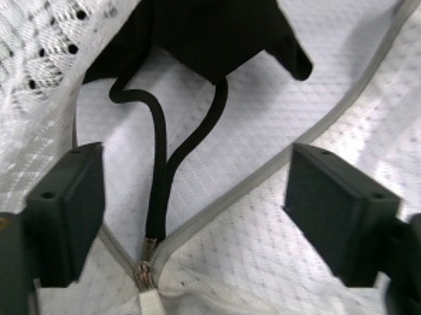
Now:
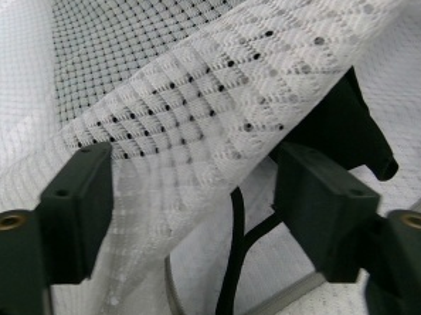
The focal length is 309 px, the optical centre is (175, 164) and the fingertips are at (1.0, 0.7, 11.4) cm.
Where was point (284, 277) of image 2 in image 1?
[215, 190]
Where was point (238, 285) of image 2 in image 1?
[169, 204]
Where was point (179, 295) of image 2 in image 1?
[109, 221]
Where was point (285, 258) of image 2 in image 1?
[215, 174]
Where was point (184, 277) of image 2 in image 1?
[113, 203]
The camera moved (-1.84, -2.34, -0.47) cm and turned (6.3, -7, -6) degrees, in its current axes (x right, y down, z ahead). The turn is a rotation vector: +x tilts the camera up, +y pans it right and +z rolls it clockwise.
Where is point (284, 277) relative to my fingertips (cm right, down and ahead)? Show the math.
Match in image 1: (215, 190)
Lens distortion: small
Corrected for the turn = (215, 190) rotated by (-6.3, 7, 6) degrees = (250, 232)
Disparity in y = 232 - 277 = -45 px
Pixels from centre = 232 - 164 = 68 px
Depth = (focal length · move down - pixels from centre · move ahead) / disparity = (309 · (-2.34) - 68 · (-0.47)) / (-45) = (-723.06 - (-31.96)) / (-45) = -691.1 / (-45) = 15.4 cm
Right of the camera = (x - centre x) · depth / focal length = (284 - 175) · 15.4 / 309 = 5.4 cm
Down from the camera = (y - centre y) · depth / focal length = (277 - 164) · 15.4 / 309 = 5.6 cm
Offset = (right, down, depth) - fingertips = (5.4, 5.6, 15.4) - (1.0, 0.7, 11.4) = (4.4, 4.9, 4.0) cm
Is that point where the fingertips would close? no
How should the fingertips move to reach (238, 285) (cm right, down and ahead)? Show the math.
Match in image 1: (169, 204)
Lens distortion: small
Corrected for the turn = (169, 204) rotated by (-6.3, 7, 6) degrees = (201, 241)
Disparity in y = 241 - 285 = -44 px
Pixels from centre = 241 - 164 = 77 px
Depth = (focal length · move down - pixels from centre · move ahead) / disparity = (309 · (-2.34) - 77 · (-0.47)) / (-44) = (-723.06 - (-36.19)) / (-44) = -686.87 / (-44) = 15.6 cm
Right of the camera = (x - centre x) · depth / focal length = (238 - 175) · 15.6 / 309 = 3.2 cm
Down from the camera = (y - centre y) · depth / focal length = (285 - 164) · 15.6 / 309 = 6.1 cm
Offset = (right, down, depth) - fingertips = (3.2, 6.1, 15.6) - (1.0, 0.7, 11.4) = (2.2, 5.4, 4.2) cm
Is that point where the fingertips would close? no
